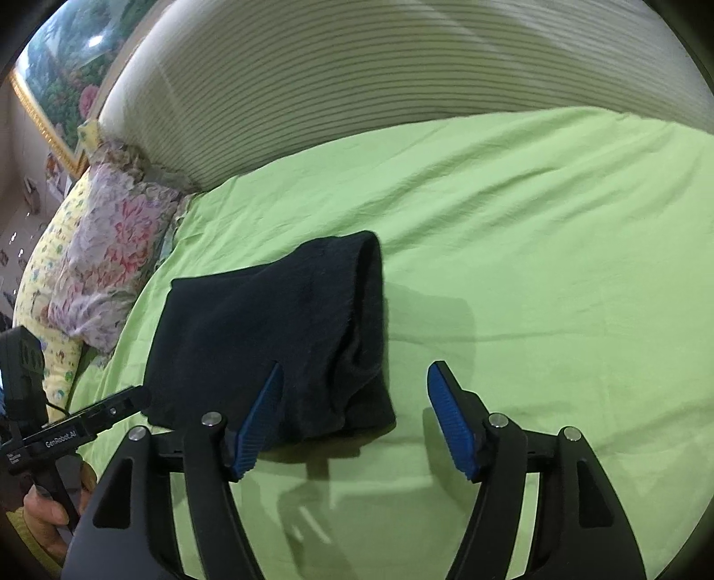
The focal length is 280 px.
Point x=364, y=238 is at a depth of 168 millimeters.
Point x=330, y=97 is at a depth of 274 millimeters.
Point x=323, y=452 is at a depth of 169 millimeters.
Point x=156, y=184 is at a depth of 430 millimeters.
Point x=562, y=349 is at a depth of 136 millimeters.
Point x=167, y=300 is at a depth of 233 millimeters.
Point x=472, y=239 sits 201 millimeters from the camera.
